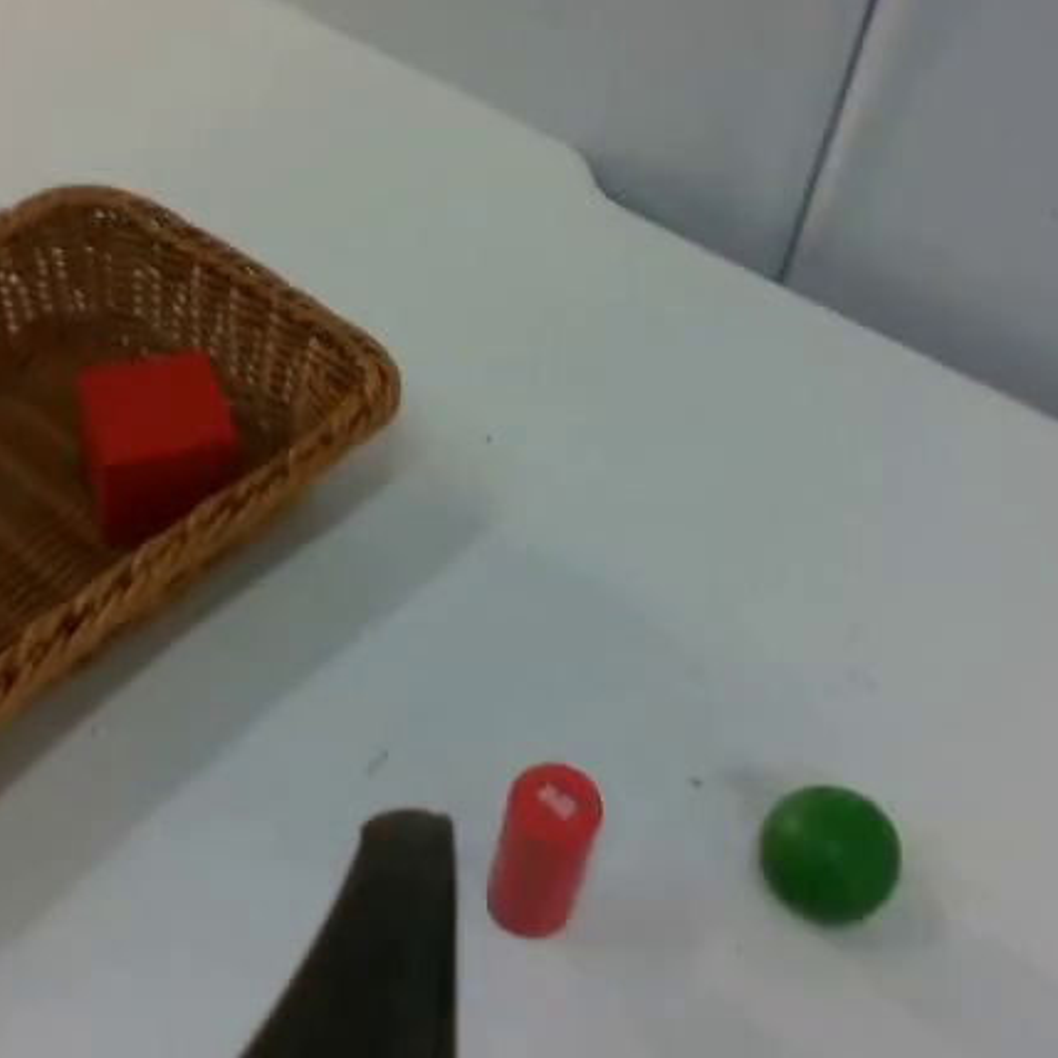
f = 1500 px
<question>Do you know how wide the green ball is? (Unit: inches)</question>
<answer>approx. 1.7 inches</answer>
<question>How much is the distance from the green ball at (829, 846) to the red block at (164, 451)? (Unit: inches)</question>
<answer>approx. 10.4 inches</answer>
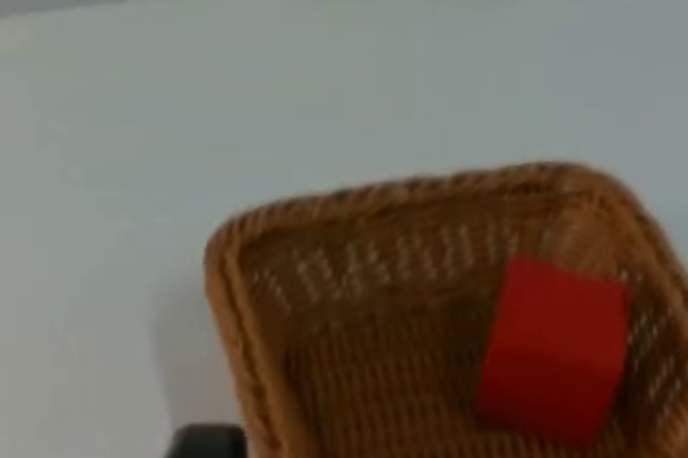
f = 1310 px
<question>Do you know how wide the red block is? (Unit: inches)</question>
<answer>approx. 1.9 inches</answer>
